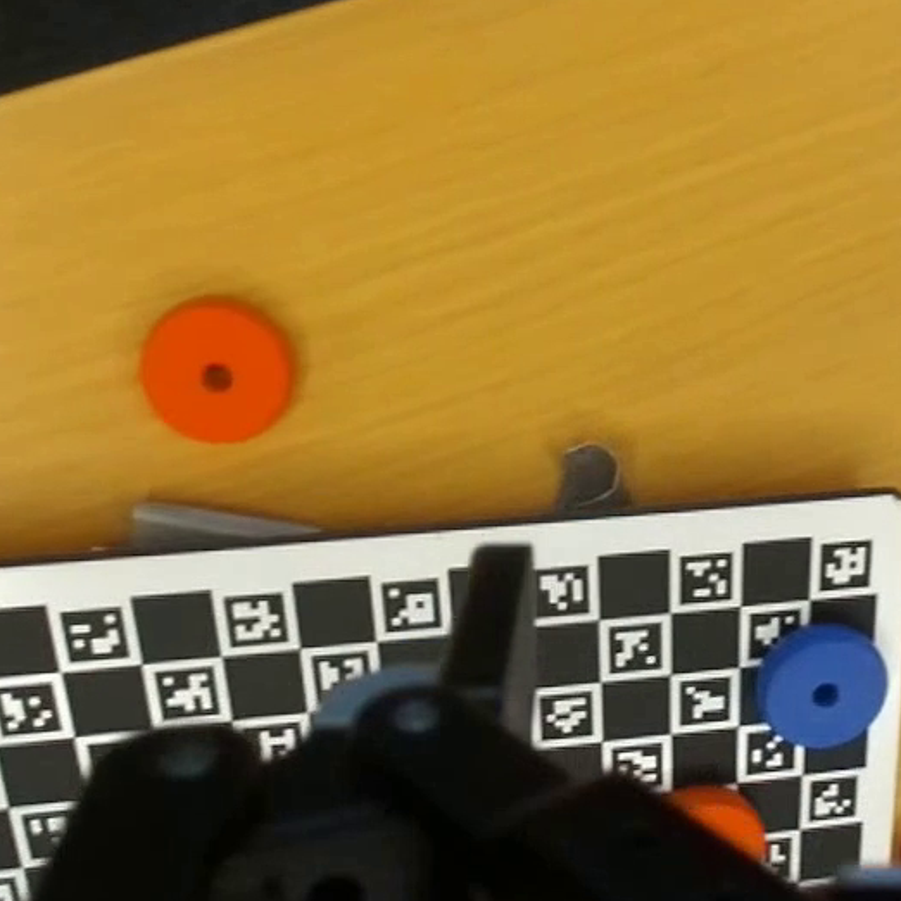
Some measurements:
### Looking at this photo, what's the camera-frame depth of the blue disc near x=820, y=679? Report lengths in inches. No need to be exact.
Approx. 14 inches

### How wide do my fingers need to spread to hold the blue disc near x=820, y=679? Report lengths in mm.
Approx. 37 millimeters

